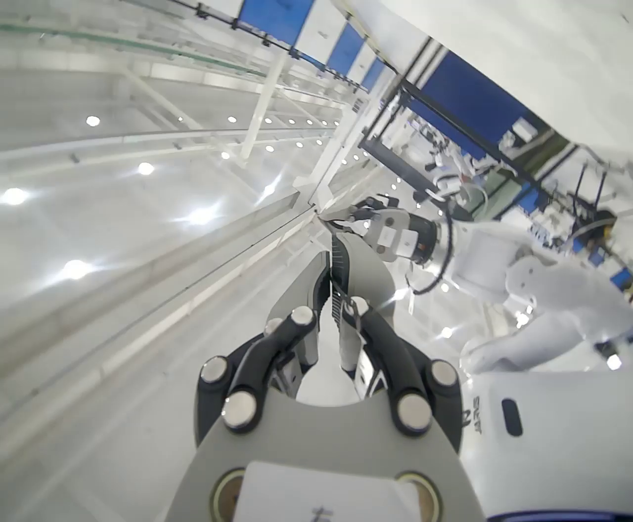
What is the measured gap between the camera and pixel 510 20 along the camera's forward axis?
30.3cm

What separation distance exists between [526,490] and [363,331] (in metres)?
0.44

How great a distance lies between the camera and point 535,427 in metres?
0.33

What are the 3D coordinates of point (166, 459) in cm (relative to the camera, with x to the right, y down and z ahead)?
(-168.2, 225.2, 229.3)

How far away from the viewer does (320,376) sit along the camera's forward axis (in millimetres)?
3441

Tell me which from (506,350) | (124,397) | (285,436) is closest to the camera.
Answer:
(285,436)

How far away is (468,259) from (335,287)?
0.26 m

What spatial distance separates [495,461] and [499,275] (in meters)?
0.29

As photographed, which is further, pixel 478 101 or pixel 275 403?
pixel 478 101

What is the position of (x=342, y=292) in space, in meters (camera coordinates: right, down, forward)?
(0.010, 0.020, 0.110)

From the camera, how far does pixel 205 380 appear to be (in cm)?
6.7

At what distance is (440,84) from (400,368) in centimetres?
154.5

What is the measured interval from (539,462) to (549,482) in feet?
0.08

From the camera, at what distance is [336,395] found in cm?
334.1

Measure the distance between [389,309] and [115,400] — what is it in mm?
3752

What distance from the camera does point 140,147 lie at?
353.6cm

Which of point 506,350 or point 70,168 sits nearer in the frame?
point 506,350

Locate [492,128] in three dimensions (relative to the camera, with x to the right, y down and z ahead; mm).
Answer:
(896, -639, 1217)

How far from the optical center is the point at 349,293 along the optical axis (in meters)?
0.11

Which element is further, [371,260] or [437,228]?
[437,228]

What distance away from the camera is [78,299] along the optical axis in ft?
8.71

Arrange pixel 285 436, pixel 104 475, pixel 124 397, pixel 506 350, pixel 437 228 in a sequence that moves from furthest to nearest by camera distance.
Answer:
pixel 124 397
pixel 104 475
pixel 506 350
pixel 437 228
pixel 285 436

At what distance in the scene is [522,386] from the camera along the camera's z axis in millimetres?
402
